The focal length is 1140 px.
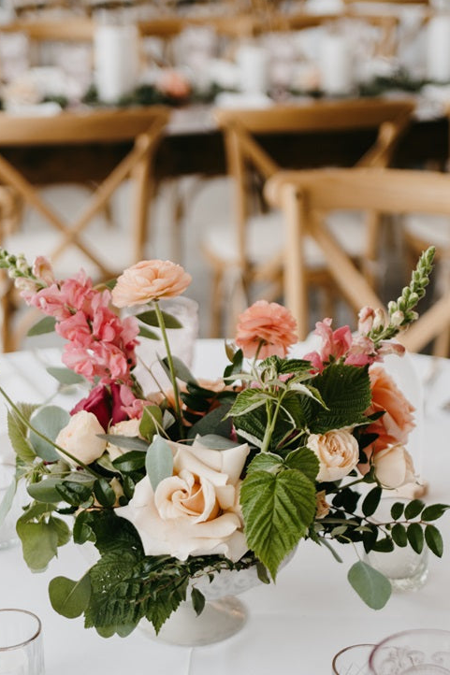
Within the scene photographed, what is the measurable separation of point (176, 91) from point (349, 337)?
2748 millimetres

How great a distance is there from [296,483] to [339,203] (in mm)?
1382

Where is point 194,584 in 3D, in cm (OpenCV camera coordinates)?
(-3, 20, 93)

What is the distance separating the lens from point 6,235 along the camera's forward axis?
3140 mm

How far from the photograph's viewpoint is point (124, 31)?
3558mm

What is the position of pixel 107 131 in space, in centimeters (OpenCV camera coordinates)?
(-28, -49, 275)

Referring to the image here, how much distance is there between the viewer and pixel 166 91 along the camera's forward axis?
3565mm

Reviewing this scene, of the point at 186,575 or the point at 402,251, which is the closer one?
the point at 186,575

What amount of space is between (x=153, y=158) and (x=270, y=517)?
250cm

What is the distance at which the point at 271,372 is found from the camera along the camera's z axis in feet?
2.77

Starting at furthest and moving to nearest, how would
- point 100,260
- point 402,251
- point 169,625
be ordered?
point 402,251
point 100,260
point 169,625

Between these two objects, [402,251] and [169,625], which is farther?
[402,251]

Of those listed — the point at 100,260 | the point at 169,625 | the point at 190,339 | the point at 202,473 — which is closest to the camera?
the point at 202,473

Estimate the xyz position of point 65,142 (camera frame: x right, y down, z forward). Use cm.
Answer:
(-40, -48, 286)

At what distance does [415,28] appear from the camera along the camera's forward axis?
548 cm

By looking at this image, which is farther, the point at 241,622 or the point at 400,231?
the point at 400,231

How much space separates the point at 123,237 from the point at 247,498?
2.47m

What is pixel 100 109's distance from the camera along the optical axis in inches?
136

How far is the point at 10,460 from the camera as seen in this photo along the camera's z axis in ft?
4.26

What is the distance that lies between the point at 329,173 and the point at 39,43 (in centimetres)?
323

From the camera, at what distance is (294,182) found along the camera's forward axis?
211 cm

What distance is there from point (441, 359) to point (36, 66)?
146 inches

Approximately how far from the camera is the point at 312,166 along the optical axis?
10.7 ft
